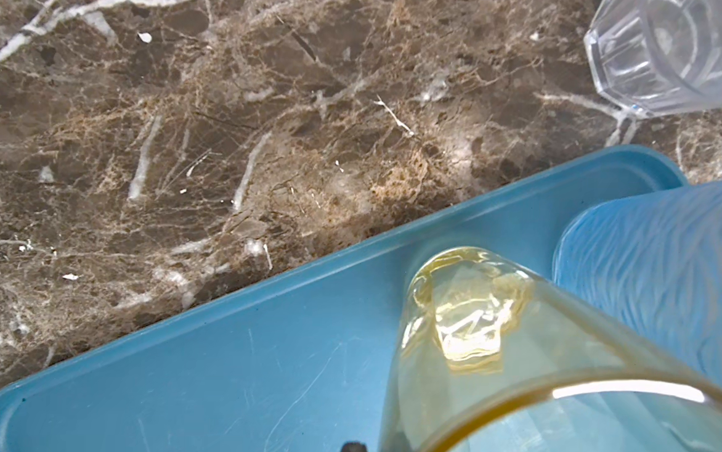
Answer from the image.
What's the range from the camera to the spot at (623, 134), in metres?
0.21

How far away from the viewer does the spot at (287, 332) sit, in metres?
0.21

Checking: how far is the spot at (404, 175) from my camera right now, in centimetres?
21

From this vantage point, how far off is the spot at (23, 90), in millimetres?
218

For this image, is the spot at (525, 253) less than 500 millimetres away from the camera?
yes

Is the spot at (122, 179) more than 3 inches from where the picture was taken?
yes

